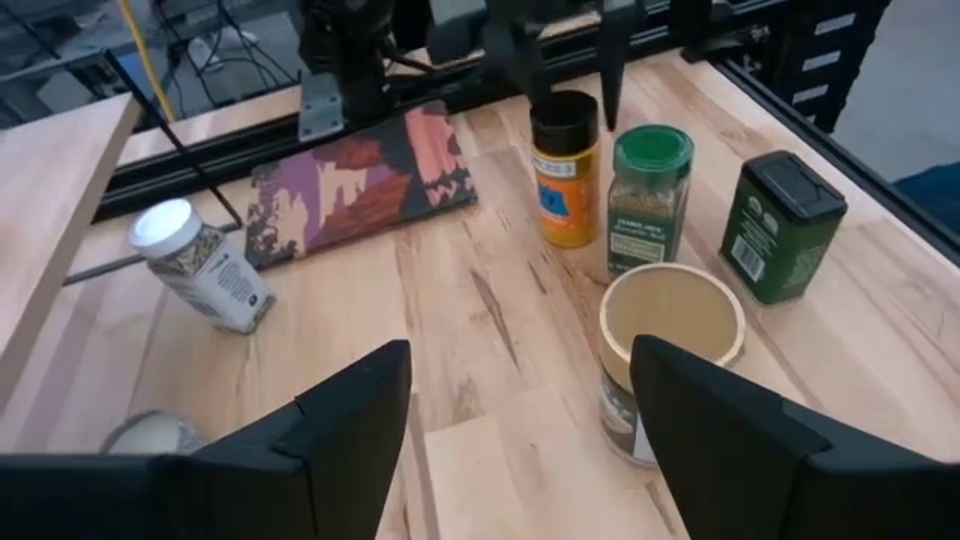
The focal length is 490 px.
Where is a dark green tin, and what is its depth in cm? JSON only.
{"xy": [780, 225], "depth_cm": 27.7}
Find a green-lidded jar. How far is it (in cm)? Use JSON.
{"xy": [650, 195], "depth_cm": 28.2}
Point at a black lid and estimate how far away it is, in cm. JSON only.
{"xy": [564, 123], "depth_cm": 30.3}
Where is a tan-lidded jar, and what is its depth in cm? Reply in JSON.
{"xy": [671, 306], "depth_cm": 21.4}
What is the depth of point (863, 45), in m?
0.572
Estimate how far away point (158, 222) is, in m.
0.321
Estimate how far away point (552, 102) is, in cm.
31.9
